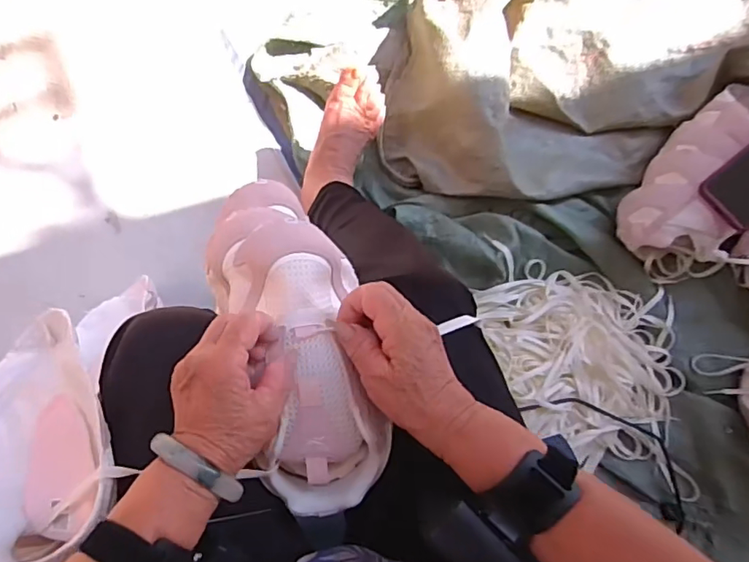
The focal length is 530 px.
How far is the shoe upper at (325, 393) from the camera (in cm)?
40.9
